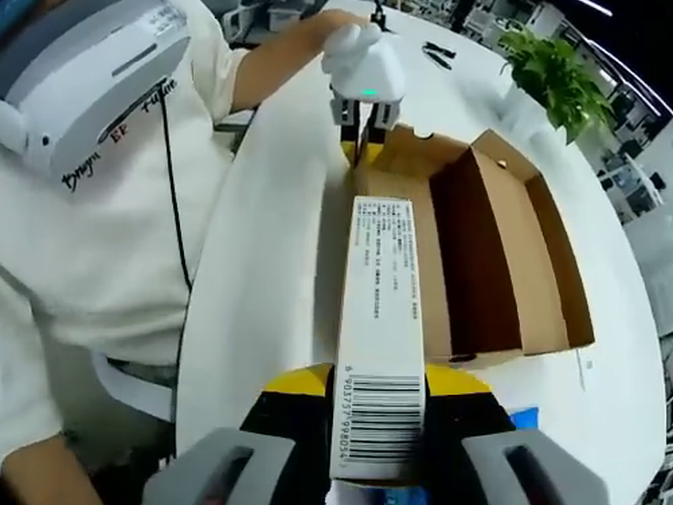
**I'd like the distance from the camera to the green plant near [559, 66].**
16.4 inches

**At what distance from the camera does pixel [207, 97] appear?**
13.0 inches

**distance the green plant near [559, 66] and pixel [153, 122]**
32.4 inches

